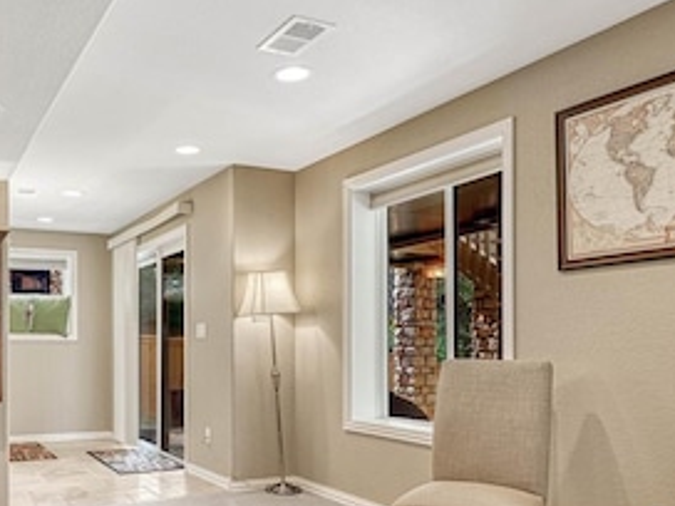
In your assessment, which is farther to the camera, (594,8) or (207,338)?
(207,338)

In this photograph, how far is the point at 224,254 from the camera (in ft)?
16.5

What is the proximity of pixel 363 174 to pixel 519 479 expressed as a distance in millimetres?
2219

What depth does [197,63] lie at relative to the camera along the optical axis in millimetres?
3180

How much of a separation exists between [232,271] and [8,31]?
285 cm

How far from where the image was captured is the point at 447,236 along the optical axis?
4267mm

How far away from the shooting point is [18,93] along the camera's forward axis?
2.74 metres

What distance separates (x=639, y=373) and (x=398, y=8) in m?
1.69

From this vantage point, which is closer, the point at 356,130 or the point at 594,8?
the point at 594,8

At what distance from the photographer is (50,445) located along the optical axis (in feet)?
21.7

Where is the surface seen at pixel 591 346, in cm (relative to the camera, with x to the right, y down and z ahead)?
(103, 42, 320)

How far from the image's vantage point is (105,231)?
7.31 meters

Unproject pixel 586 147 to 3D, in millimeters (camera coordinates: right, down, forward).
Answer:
(991, -411, 3282)

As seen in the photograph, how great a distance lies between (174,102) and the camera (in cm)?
366

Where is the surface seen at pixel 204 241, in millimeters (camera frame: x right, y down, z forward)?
(-1052, -78, 5382)

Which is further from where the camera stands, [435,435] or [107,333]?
[107,333]

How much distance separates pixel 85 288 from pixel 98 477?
2746 millimetres

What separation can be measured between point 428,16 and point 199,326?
3.21 m

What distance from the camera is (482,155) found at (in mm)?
3963

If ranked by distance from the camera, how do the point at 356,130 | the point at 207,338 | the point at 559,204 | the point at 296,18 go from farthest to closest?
the point at 207,338 > the point at 356,130 > the point at 559,204 > the point at 296,18

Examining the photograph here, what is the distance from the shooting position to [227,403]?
494 centimetres

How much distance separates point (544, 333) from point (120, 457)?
4.13m

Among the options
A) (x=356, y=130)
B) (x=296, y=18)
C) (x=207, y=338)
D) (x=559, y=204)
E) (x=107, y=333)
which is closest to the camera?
(x=296, y=18)
